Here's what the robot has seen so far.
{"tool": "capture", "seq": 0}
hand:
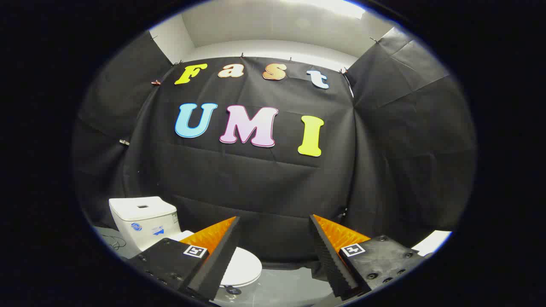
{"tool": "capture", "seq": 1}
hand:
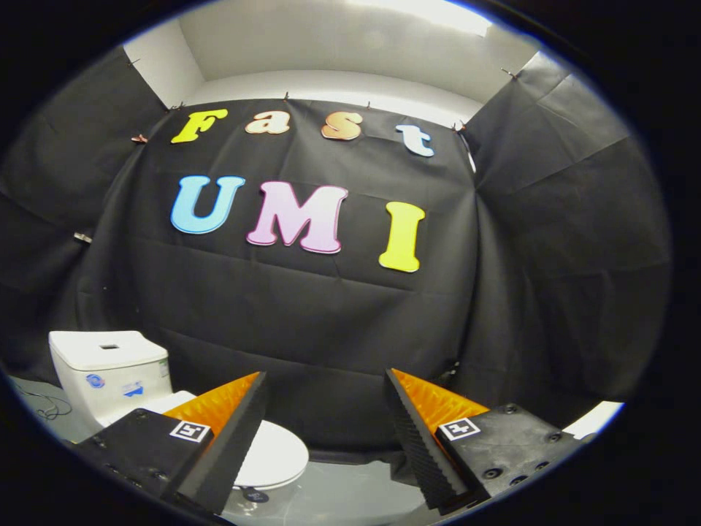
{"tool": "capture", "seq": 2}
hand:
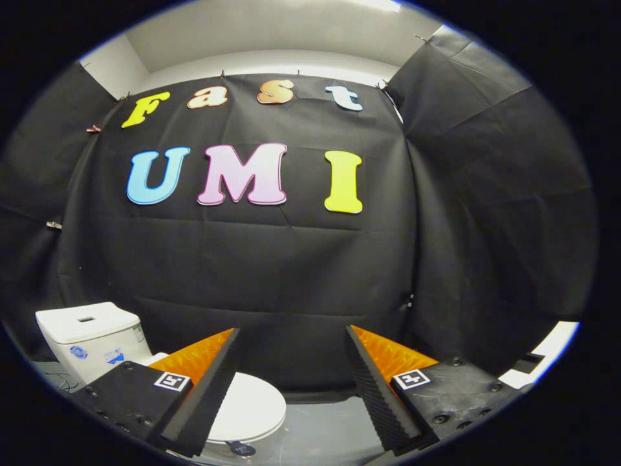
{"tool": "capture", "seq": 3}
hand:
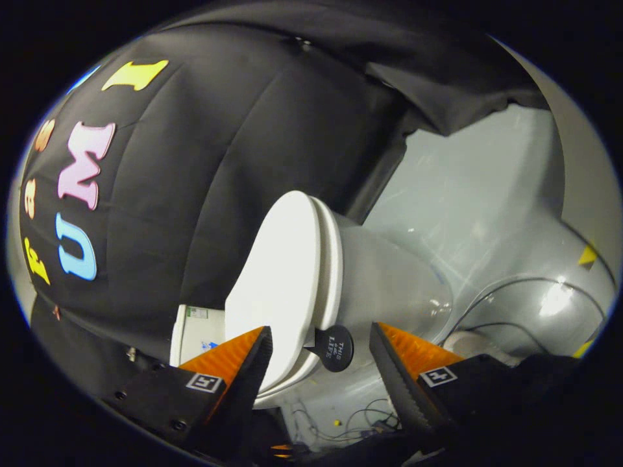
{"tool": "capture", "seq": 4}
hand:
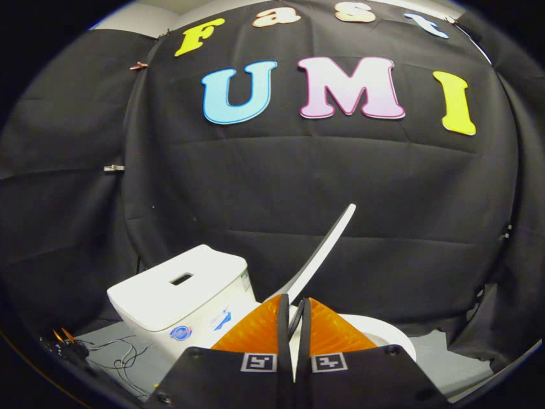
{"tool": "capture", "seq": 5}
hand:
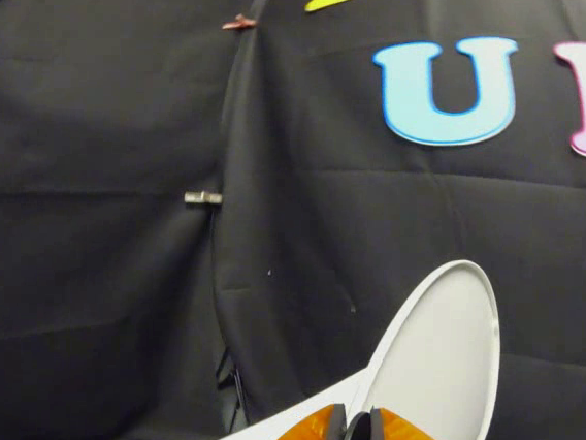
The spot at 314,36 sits 892 millimetres from the camera.
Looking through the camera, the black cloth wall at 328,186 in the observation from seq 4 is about 659 millimetres away.
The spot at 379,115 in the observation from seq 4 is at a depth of 559 millimetres.
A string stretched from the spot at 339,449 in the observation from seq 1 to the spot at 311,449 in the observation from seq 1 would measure 107 millimetres.
